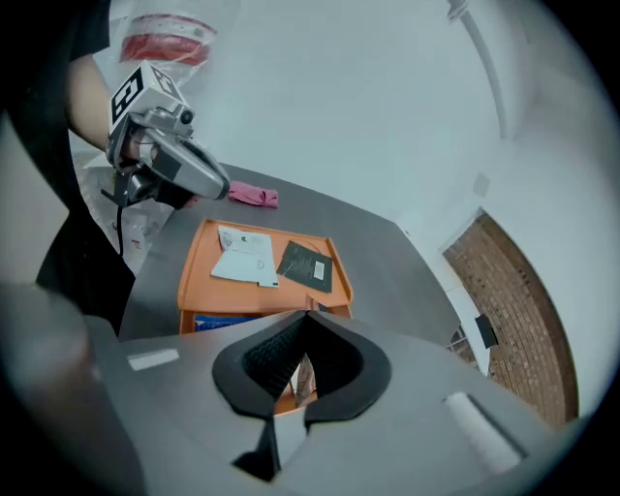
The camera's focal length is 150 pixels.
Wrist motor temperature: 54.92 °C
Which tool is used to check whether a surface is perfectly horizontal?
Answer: A spirit level
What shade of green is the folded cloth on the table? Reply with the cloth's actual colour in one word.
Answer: Pink
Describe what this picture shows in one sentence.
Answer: A gripper's view of a grey table with an orange box holding a pale sheet and a dark packet on top, a pink cloth behind it, and a second hand-held gripper on the left.
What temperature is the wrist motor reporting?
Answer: The wrist motor is reporting 54.92 °C.
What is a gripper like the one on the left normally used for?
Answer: It is used for grasping and moving objects.
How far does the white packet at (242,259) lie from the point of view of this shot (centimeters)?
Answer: 17.4 cm.
